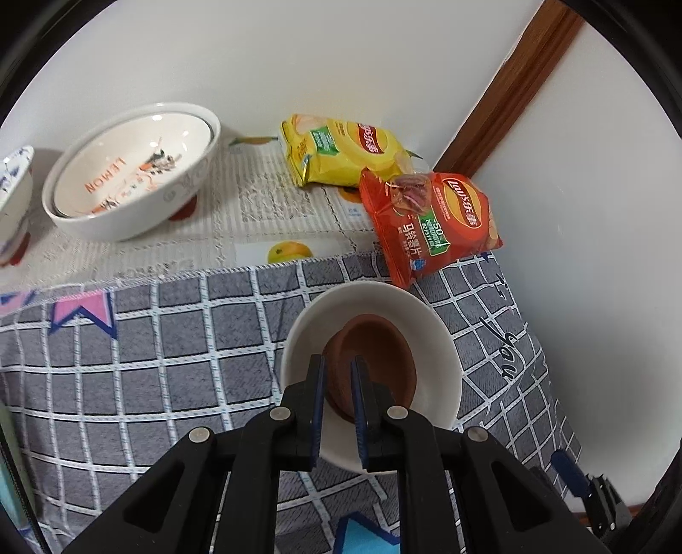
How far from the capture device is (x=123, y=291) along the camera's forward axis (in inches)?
6.25

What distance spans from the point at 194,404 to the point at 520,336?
341 millimetres

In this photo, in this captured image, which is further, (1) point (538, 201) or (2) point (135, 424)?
(1) point (538, 201)

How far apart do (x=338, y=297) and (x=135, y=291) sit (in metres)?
0.161

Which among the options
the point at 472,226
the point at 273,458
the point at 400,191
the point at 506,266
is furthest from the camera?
the point at 506,266

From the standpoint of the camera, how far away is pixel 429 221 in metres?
0.235

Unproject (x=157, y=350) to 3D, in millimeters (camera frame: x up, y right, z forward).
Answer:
(-40, -131, 157)

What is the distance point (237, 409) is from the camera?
0.162 meters

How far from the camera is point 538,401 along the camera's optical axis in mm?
241

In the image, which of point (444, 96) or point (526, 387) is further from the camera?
point (444, 96)

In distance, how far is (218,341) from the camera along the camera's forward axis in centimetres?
17.6

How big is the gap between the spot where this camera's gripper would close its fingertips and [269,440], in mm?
69

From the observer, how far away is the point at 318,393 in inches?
3.57

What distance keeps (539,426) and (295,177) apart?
420 mm

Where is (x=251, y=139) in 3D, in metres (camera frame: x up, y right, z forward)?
(0.212, -0.115, 0.296)

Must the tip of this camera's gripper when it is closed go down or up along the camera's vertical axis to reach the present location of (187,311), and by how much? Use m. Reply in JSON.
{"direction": "up", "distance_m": 0.023}

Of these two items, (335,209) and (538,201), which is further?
(538,201)

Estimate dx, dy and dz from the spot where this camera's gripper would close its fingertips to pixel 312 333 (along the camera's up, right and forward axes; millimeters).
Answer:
(12, -14, 27)

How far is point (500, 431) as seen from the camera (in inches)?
8.28

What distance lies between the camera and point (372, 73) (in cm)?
26.6

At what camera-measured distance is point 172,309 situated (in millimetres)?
172

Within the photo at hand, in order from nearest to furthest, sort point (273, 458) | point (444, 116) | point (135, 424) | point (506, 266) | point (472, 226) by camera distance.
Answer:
1. point (273, 458)
2. point (135, 424)
3. point (472, 226)
4. point (444, 116)
5. point (506, 266)

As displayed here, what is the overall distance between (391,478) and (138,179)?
36.6 cm

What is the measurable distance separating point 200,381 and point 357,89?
0.399m

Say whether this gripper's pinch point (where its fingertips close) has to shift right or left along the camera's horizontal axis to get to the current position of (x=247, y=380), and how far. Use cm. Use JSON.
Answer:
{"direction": "left", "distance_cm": 6.4}

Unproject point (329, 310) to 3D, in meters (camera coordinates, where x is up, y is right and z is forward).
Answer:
(-0.009, -0.005, 0.165)

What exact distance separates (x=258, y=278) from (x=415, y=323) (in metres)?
0.127
